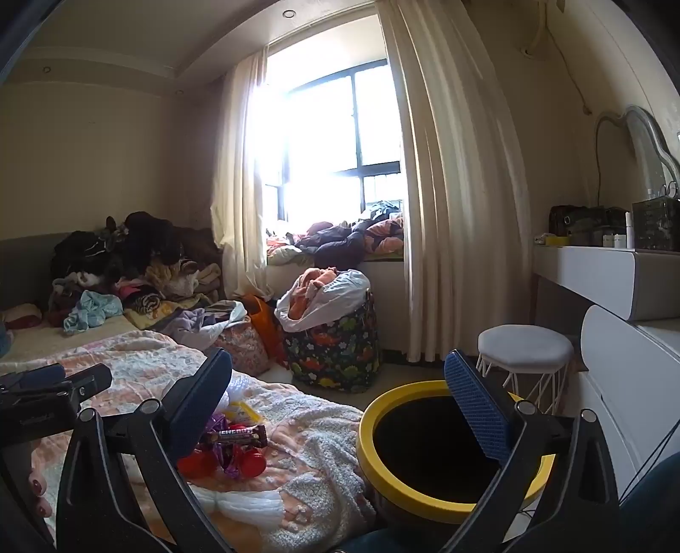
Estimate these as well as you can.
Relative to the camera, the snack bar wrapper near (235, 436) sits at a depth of 23.1 cm.
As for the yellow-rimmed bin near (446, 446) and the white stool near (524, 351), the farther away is the white stool.
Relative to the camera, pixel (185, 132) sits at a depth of 221.9 cm.
